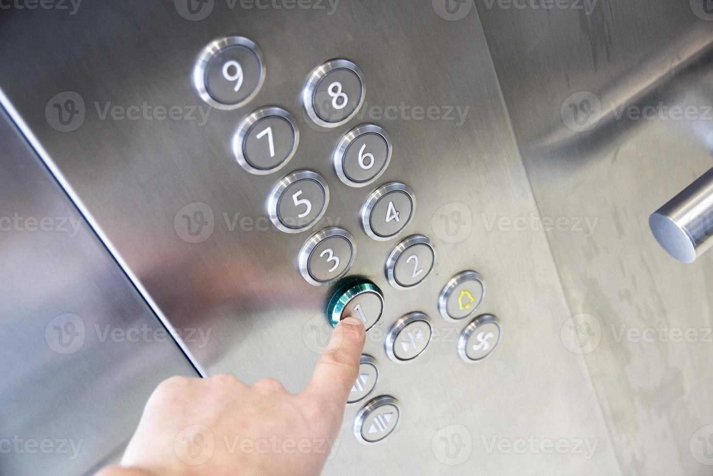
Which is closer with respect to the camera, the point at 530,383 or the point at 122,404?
the point at 122,404

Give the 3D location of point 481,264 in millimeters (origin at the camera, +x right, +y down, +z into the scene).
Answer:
(109, 23, 479)

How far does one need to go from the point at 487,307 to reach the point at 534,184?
119 millimetres

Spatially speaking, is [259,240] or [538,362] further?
[538,362]

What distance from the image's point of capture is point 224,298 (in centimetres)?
37

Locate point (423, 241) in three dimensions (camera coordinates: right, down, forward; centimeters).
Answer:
(5, 0, 44)

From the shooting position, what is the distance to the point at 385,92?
370mm

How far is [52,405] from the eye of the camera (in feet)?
1.22

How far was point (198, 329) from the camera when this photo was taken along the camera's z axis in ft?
1.21

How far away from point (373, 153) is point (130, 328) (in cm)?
20

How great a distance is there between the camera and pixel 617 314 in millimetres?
605

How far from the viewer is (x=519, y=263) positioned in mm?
498

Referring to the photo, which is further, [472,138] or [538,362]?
[538,362]

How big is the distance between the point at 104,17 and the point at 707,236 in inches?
17.9

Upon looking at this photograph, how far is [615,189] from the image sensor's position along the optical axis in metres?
0.55

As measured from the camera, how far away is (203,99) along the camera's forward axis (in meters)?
0.31

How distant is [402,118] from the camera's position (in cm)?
38

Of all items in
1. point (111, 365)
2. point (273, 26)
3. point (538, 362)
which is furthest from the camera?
point (538, 362)

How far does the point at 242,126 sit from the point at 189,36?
56 millimetres

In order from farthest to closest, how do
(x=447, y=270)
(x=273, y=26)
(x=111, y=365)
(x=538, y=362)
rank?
(x=538, y=362), (x=447, y=270), (x=111, y=365), (x=273, y=26)

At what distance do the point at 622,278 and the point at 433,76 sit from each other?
35cm

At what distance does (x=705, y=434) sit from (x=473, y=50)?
688 mm

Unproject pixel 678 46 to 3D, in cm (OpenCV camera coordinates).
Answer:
(30, -18, 52)
